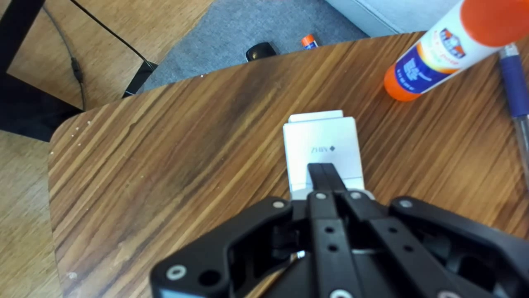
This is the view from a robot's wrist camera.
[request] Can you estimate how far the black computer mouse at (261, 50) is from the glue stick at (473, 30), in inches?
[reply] 22.8 in
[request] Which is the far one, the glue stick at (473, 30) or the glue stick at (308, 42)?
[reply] the glue stick at (308, 42)
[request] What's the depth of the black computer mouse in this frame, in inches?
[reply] 26.3 in
